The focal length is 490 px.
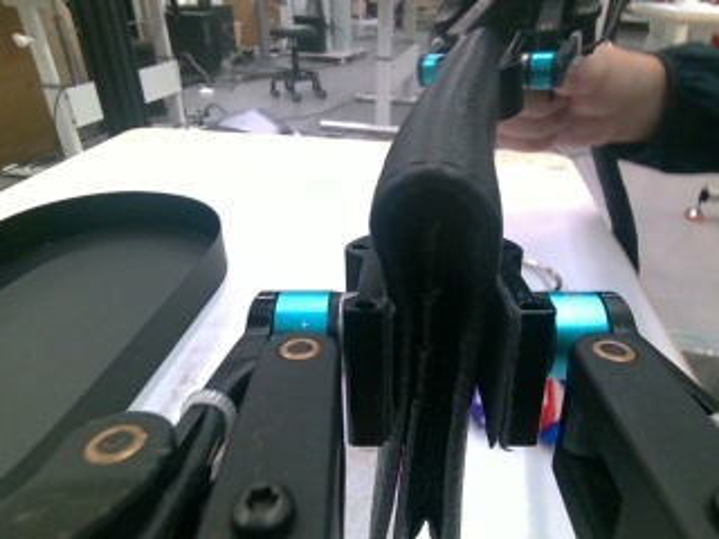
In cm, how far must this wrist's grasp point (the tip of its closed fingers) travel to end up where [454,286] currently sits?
4.0

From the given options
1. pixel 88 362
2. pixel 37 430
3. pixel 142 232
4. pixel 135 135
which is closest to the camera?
pixel 37 430

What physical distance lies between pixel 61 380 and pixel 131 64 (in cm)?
121.0

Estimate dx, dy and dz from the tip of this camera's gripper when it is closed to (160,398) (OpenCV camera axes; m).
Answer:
(-0.112, 0.056, 0.126)

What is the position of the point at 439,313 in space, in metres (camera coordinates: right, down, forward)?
(0.012, 0.007, 0.074)

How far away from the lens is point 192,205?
0.363 metres

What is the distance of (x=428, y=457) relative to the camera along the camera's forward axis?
0.083 m

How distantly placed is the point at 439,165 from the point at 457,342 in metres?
0.027

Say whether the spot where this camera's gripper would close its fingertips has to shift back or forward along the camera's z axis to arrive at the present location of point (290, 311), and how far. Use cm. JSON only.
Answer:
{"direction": "back", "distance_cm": 2.3}

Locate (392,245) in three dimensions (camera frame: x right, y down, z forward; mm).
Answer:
(5, -3, 71)

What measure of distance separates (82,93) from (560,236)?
205.8 centimetres

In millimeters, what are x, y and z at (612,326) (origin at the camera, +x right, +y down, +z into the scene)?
(43, 10, 80)

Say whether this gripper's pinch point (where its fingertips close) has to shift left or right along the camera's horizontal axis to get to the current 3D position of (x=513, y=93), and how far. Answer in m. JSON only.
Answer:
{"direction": "right", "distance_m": 0.062}

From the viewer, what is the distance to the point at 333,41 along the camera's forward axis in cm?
394.0

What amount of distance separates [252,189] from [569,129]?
27.9 centimetres

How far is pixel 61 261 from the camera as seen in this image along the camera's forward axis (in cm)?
34.4

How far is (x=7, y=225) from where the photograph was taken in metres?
0.333

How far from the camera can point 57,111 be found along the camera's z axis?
73.58 inches

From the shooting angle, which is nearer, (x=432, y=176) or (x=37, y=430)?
(x=432, y=176)

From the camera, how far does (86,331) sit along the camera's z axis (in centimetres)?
28.2

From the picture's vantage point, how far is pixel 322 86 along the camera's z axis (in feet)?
11.528

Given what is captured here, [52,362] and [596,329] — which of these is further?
[52,362]

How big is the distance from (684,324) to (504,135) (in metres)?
1.452

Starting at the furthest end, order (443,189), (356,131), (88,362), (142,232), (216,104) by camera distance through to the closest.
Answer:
(216,104) > (356,131) > (142,232) > (88,362) > (443,189)

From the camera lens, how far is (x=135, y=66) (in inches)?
49.07

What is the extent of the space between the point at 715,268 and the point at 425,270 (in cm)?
207.2

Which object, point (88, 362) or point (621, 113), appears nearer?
point (88, 362)
